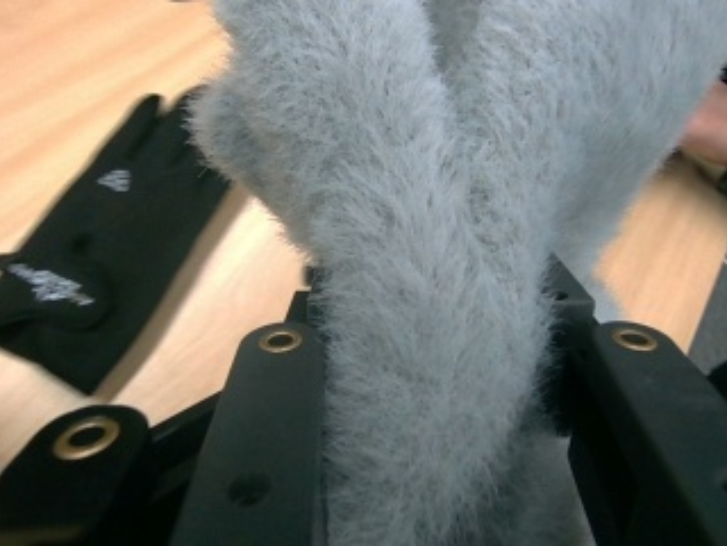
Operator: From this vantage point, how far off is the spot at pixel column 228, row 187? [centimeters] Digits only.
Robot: 34
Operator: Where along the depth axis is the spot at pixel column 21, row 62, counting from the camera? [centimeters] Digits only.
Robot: 37
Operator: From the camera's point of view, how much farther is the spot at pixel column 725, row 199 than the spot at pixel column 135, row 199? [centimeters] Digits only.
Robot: 11
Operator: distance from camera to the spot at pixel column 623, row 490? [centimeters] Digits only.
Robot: 6
